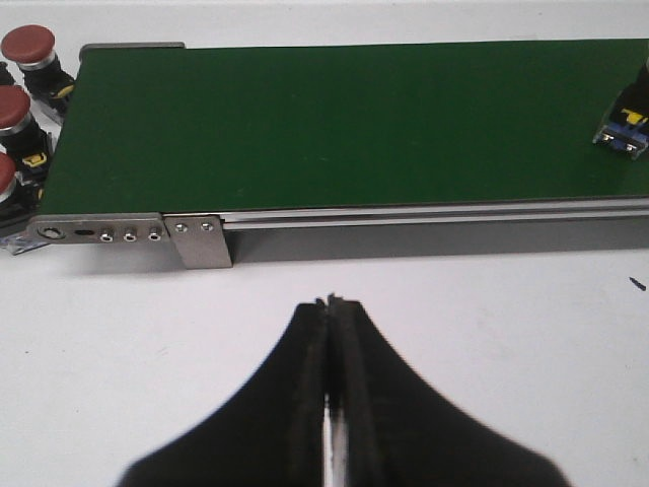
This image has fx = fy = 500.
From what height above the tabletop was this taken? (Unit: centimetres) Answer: 33.0 centimetres
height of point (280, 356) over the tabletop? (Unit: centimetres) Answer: 23.8 centimetres
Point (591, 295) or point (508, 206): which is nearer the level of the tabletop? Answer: point (591, 295)
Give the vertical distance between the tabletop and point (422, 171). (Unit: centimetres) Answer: 7.0 centimetres
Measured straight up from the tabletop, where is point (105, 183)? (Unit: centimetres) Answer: 7.0 centimetres
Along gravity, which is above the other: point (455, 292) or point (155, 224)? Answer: point (155, 224)
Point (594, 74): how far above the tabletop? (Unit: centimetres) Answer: 7.1 centimetres
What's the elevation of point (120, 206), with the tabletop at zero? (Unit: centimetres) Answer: 7.1 centimetres
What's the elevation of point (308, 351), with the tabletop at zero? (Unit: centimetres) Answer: 23.6 centimetres
